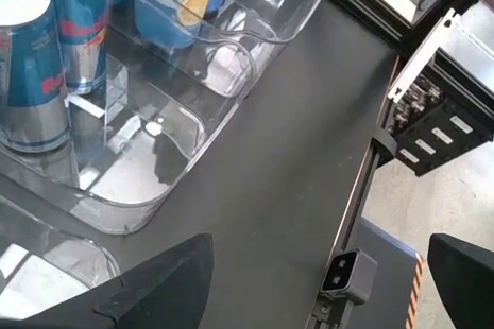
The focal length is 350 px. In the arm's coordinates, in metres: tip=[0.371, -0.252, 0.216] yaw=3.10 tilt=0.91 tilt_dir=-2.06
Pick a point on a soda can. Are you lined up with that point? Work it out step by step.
Soda can: pixel (171, 33)
Spot straight below the gripper: (176, 314)
Gap right in the image ≈ -0.049 m
Gap up in the image ≈ 0.283 m
Image right, in the arm's axes = (cos(yaw), sin(yaw)) = (cos(3.10), sin(3.10)) = (-0.999, 0.042)
Image up, in the arm's axes = (-sin(yaw), cos(yaw)) = (-0.042, -0.999)
Move = gap right × image right + gap up × image up = -0.049 × (-0.999, 0.042) + 0.283 × (-0.042, -0.999) = (0.037, -0.285) m
New position = tip + move = (0.371, -0.252) + (0.037, -0.285) = (0.408, -0.537) m
Distance to move = √(0.037² + (-0.285)²) = 0.287 m
Lined up (within 0.02 m)? 0.287 ≥ 0.02, so no
